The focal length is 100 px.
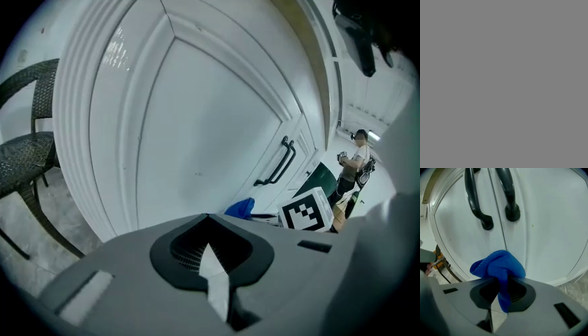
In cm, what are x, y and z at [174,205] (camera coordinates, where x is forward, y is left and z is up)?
(15.7, 5.8, -6.3)

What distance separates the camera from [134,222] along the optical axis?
140 mm

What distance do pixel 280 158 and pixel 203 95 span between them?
0.212 m

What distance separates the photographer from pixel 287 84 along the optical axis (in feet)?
0.333

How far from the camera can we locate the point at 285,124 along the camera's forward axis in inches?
5.90

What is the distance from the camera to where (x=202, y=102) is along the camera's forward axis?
0.281ft

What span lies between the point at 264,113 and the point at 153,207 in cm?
21.6

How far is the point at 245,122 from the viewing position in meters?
0.118

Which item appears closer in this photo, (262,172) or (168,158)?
(168,158)

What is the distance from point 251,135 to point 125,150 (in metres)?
0.156

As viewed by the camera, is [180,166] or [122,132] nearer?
[122,132]

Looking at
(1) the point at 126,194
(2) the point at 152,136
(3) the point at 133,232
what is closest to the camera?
(3) the point at 133,232

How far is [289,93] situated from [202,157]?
0.559 feet

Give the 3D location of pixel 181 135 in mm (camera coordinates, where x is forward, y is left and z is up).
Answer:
(98, 29, 33)

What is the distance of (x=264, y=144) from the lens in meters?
0.157

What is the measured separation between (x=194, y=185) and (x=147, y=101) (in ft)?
0.388

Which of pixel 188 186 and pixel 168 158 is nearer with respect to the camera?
pixel 168 158

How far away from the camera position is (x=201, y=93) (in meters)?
0.081

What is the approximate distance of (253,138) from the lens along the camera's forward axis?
0.457 feet

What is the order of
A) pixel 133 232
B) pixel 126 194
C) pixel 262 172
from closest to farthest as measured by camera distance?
1. pixel 133 232
2. pixel 126 194
3. pixel 262 172

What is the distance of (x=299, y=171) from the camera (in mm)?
340

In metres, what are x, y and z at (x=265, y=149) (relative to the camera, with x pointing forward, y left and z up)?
(0.166, -0.099, 0.033)

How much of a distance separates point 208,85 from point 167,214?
0.195 metres
